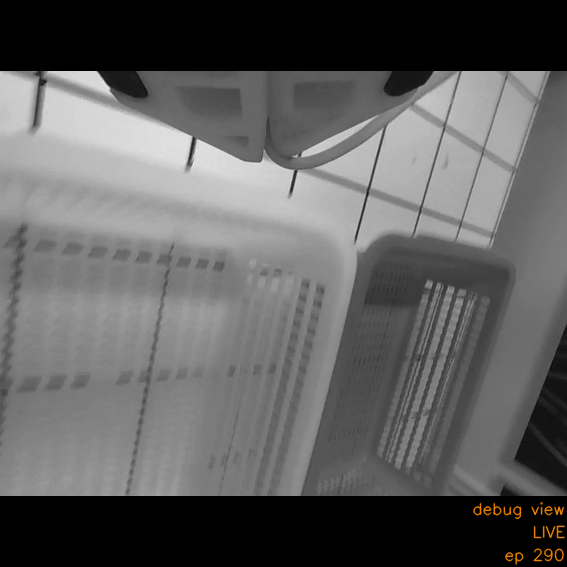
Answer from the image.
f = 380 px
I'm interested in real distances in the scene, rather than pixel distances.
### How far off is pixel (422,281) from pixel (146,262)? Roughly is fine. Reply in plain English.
They're about 0.34 m apart.

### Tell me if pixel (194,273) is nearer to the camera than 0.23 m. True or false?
false

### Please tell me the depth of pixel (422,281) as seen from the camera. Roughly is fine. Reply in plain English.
The camera is 0.48 m from pixel (422,281).

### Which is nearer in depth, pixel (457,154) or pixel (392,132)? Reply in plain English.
Pixel (392,132) is nearer the lens.

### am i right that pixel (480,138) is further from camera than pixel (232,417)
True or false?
true

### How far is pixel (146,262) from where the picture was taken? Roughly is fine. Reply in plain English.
0.28 m from the camera.

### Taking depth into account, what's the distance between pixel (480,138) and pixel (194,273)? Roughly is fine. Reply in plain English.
approx 0.43 m

